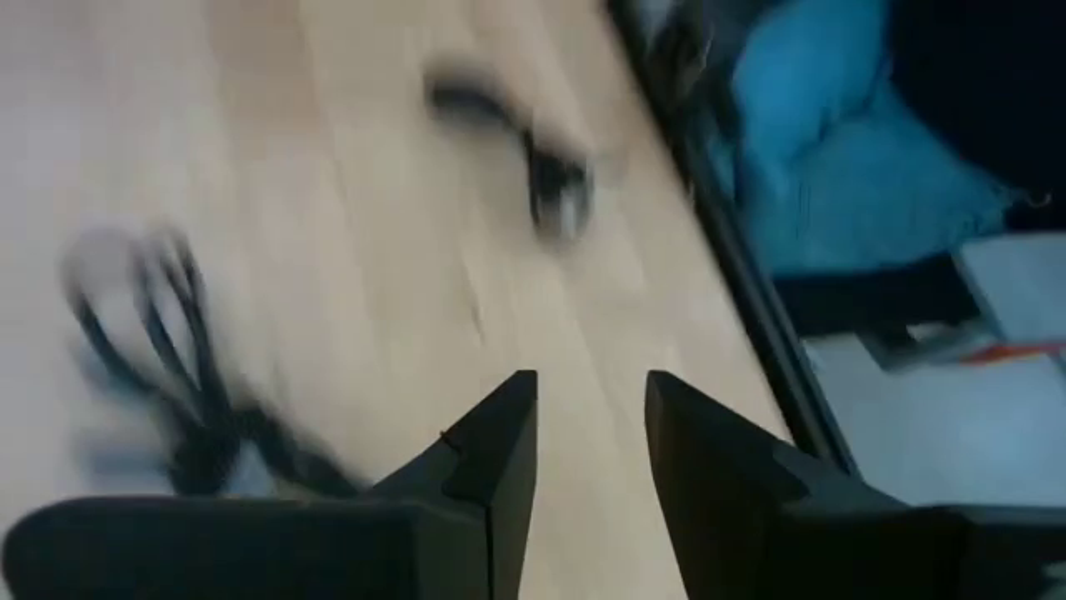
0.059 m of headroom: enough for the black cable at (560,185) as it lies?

yes

